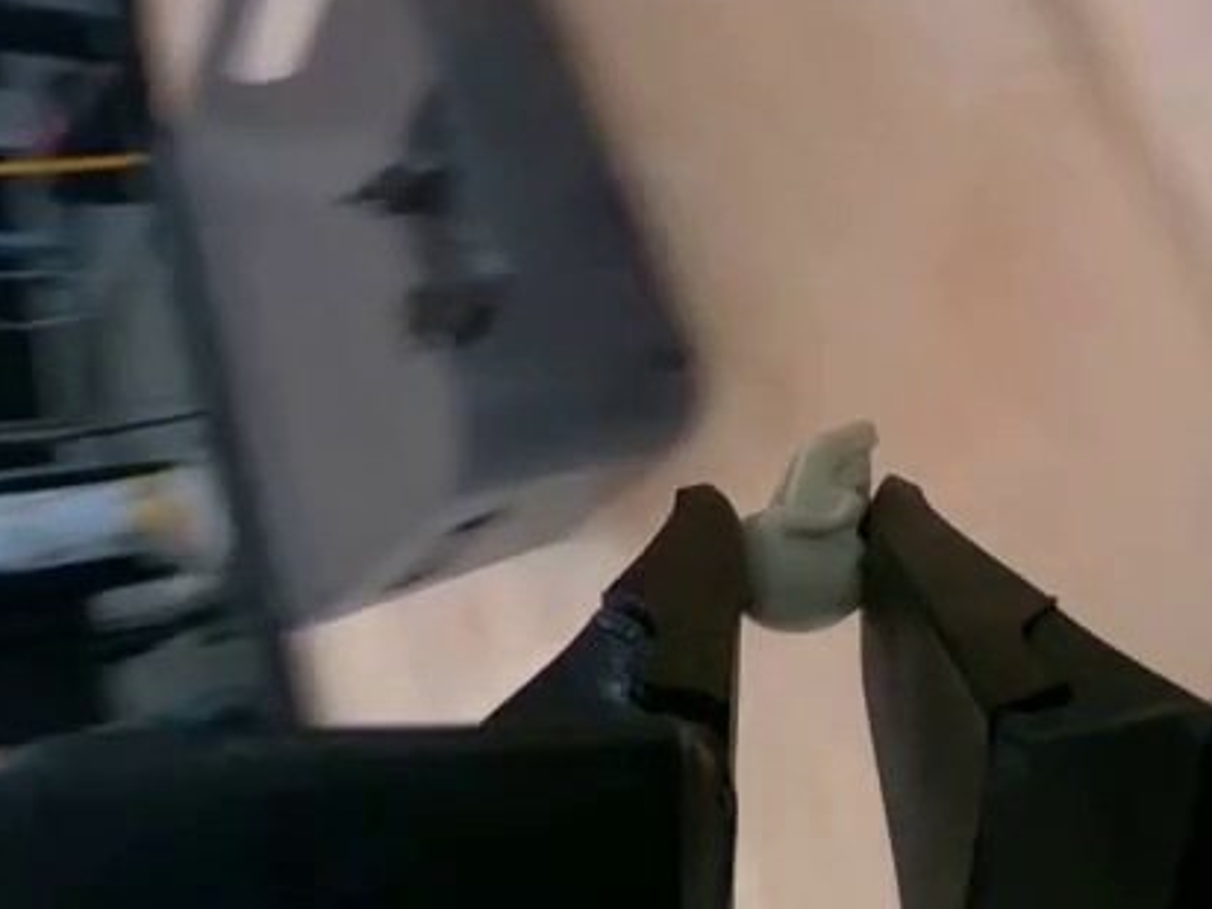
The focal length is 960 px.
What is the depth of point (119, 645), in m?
2.697
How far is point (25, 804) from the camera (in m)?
0.036
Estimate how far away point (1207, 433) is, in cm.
16.7
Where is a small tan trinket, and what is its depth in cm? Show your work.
Position in the image: (801, 548)
Edge pixels: (745, 517), (856, 530)
Span in pixels = √((856 − 745)² + (530 − 517)²) = 112 px
Physical span ≈ 1.1 cm
Depth = focal length × physical span / span in pixels = 960 × 1.1 / 112 = 9.4 cm
